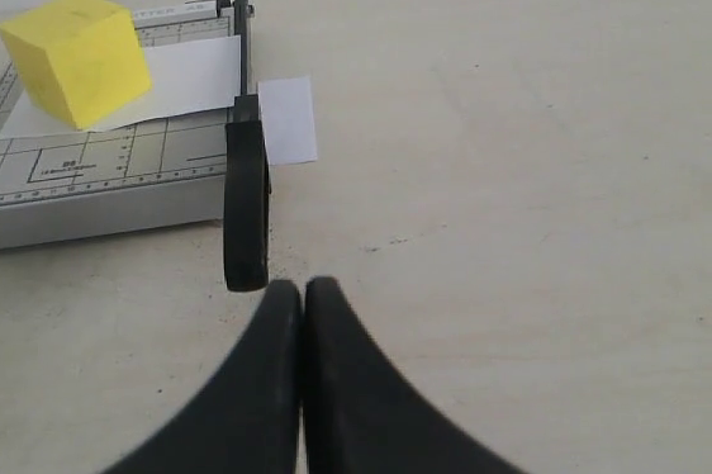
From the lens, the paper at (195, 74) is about 17.6 inches away.
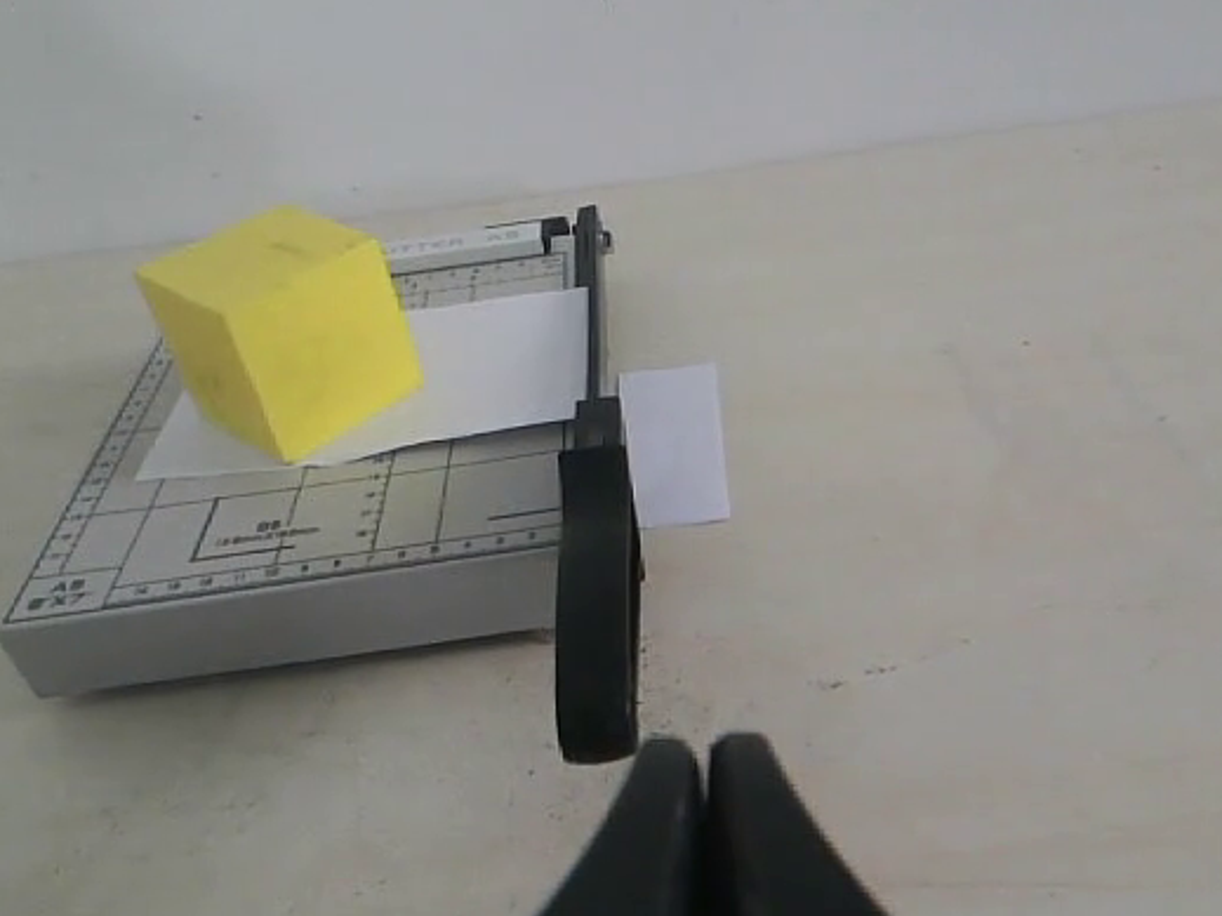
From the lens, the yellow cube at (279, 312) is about 15.1 inches away.
